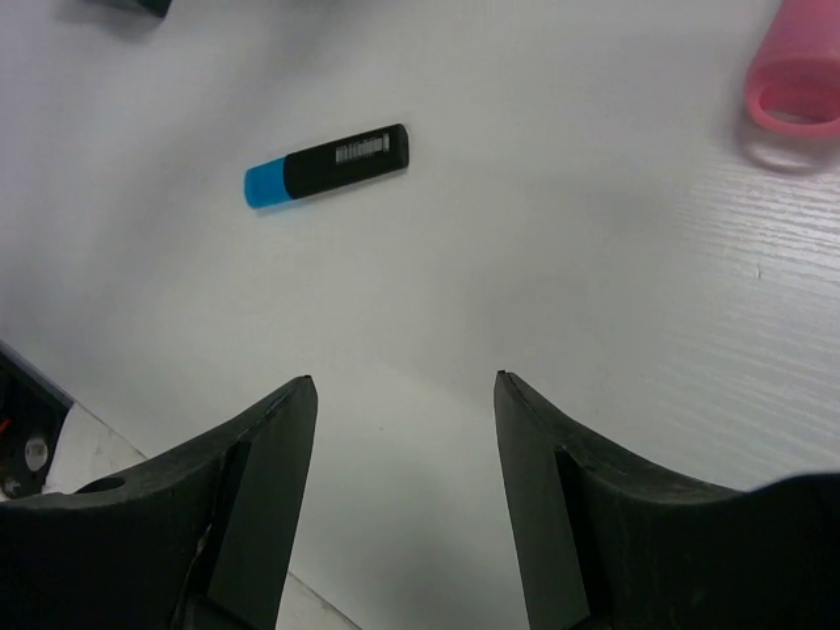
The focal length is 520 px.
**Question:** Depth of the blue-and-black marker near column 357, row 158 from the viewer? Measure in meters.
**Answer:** roughly 0.279m

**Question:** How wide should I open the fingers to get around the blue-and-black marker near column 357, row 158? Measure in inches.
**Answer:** roughly 1.0in

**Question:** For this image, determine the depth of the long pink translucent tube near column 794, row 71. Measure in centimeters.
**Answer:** roughly 16.5cm

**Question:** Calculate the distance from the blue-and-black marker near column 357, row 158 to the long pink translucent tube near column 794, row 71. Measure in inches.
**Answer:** roughly 7.6in

